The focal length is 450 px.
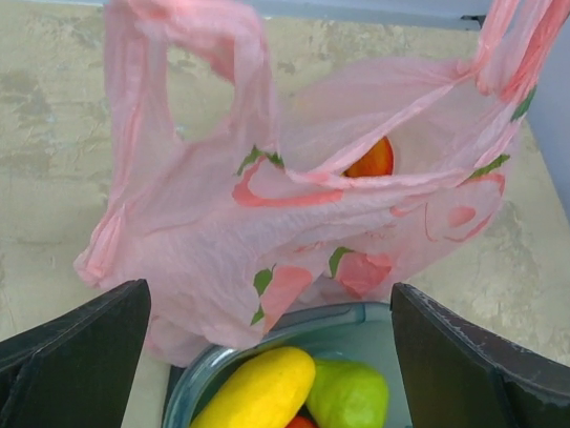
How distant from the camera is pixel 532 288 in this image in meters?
0.585

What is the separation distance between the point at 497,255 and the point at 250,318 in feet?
1.422

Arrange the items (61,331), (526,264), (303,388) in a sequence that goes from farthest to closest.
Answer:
(526,264) → (303,388) → (61,331)

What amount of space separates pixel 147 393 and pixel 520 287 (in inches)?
18.50

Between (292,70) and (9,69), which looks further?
(292,70)

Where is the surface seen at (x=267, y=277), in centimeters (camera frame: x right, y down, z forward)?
(-1.0, 3.6, 26.1)

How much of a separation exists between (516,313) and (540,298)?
0.172ft

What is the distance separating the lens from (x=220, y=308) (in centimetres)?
24.9

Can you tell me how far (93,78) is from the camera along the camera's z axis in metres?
0.428

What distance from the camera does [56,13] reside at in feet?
1.419

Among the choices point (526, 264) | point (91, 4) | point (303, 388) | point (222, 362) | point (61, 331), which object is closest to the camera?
point (61, 331)

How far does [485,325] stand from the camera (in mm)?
532

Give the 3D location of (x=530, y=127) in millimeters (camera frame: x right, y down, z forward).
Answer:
(382, -134, 691)

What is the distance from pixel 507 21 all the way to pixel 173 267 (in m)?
0.247

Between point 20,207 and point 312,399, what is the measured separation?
28.9cm

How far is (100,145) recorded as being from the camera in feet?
1.348

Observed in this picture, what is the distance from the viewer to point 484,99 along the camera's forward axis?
298mm

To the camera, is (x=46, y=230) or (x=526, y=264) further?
(x=526, y=264)

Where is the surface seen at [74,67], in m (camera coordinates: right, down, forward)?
(-0.197, -0.136, 0.423)

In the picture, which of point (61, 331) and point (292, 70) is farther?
point (292, 70)

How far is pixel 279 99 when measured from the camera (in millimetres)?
507

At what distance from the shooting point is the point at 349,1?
0.603 metres

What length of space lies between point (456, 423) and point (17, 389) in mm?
83
